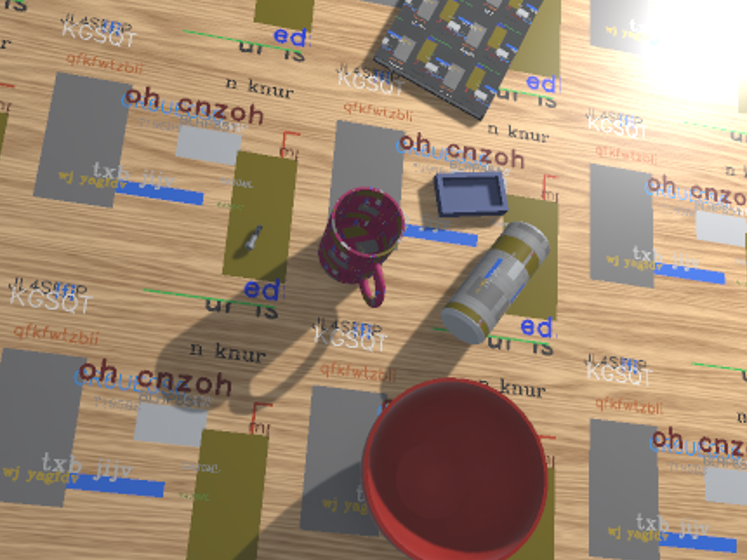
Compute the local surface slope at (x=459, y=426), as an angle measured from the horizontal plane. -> Around 44°
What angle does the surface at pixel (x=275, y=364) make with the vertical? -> Around 90°
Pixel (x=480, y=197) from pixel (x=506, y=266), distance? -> Around 10.7 cm
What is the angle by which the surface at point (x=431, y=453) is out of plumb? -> Around 89°
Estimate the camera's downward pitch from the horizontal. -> Around 68°
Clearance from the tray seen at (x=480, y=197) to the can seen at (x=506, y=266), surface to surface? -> Around 2.2 cm
